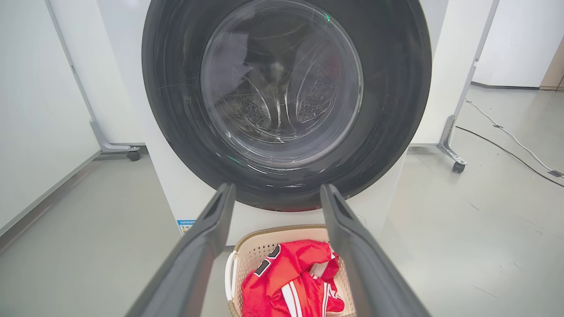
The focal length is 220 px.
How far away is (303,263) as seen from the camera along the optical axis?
19.46 inches

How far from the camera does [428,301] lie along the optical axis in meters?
0.50

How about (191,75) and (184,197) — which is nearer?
(191,75)

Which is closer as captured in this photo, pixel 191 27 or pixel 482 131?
pixel 191 27

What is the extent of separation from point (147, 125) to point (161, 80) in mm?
111

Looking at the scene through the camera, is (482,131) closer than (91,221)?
No

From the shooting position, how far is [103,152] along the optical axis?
1.04 meters

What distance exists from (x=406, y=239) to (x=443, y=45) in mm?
796

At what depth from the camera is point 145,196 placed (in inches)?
32.77

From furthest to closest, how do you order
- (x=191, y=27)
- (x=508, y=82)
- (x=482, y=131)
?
1. (x=508, y=82)
2. (x=482, y=131)
3. (x=191, y=27)

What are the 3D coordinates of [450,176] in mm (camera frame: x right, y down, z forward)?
(756, 29, 957)

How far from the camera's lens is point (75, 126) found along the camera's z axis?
0.86 meters

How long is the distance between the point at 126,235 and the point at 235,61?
64.5cm

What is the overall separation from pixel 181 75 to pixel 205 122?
94 mm

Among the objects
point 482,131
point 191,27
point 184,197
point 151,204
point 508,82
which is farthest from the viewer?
point 508,82

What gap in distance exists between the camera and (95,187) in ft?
2.88

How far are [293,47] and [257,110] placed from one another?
0.14m

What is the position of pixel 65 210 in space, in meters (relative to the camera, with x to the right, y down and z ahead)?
(-0.805, 0.151, 0.759)

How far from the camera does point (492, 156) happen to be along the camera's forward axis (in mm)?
1115

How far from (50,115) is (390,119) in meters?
1.12

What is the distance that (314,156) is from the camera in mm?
469

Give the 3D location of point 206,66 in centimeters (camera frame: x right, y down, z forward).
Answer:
(-14.0, -19.0, 39.1)

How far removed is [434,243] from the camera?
2.143 ft
